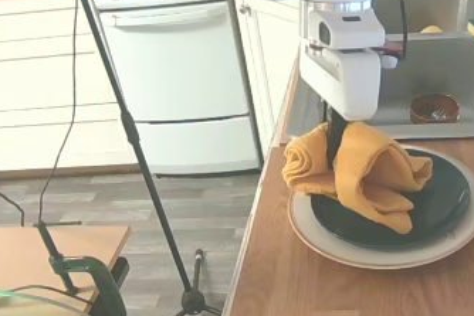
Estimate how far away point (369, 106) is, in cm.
62.8
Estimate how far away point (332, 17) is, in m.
0.634
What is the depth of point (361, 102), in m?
0.624
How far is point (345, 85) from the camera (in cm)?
61.5
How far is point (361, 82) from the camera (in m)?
0.618
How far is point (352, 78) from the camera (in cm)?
61.4
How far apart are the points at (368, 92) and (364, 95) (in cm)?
0.6
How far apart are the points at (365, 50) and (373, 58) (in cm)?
1.4
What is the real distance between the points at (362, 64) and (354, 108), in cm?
5.0
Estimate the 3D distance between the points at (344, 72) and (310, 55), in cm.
15.0
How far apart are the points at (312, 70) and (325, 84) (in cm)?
5.7
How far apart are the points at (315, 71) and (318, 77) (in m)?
0.014
